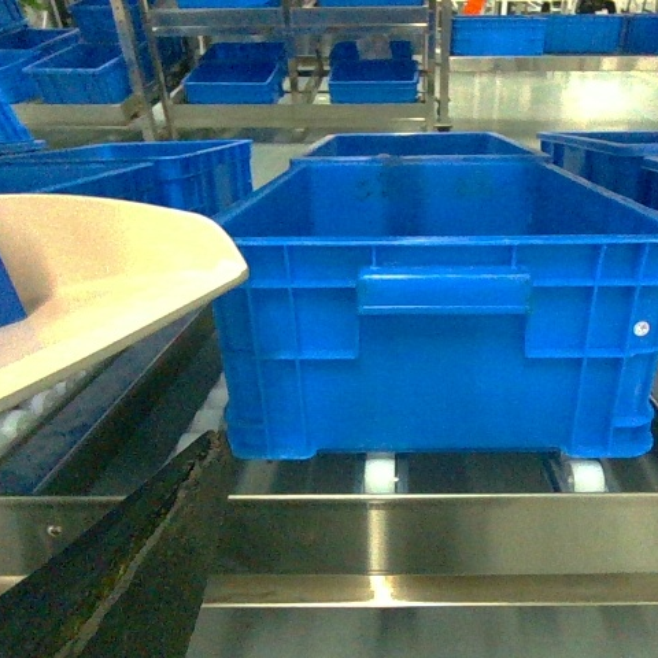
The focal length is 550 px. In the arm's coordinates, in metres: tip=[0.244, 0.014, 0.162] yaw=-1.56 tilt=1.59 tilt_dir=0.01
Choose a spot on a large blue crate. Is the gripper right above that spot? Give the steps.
Large blue crate: at (422, 307)
Spot straight below the gripper: (438, 571)
Gap right in the image: about 0.003 m
Gap up in the image: about 0.216 m
Image right, in the arm's axes = (cos(yaw), sin(yaw)) = (cos(-1.56), sin(-1.56)) = (0.011, -1.000)
Image up, in the arm's axes = (-sin(yaw), cos(yaw)) = (1.000, 0.011)
Move = gap right * image right + gap up * image up = 0.003 * (0.011, -1.000) + 0.216 * (1.000, 0.011) = (0.216, -0.001) m
Goal = tip + move = (0.244, 0.014) + (0.216, -0.001) = (0.460, 0.013) m
Distance to move = sqrt(0.216^2 + (-0.001)^2) = 0.216 m
Lined up (within 0.02 m)? 0.216 >= 0.02, so no
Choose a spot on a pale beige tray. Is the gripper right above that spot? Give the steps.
Pale beige tray: at (106, 270)
Spot straight below the gripper: (438, 571)
Gap right in the image: about -0.176 m
Gap up in the image: about 0.209 m
Image right, in the arm's axes = (cos(yaw), sin(yaw)) = (cos(-1.56), sin(-1.56)) = (0.011, -1.000)
Image up, in the arm's axes = (-sin(yaw), cos(yaw)) = (1.000, 0.011)
Move = gap right * image right + gap up * image up = -0.176 * (0.011, -1.000) + 0.209 * (1.000, 0.011) = (0.207, 0.178) m
Goal = tip + move = (0.244, 0.014) + (0.207, 0.178) = (0.451, 0.192) m
Distance to move = sqrt(0.207^2 + 0.178^2) = 0.273 m
Lined up (within 0.02 m)? 0.273 >= 0.02, so no
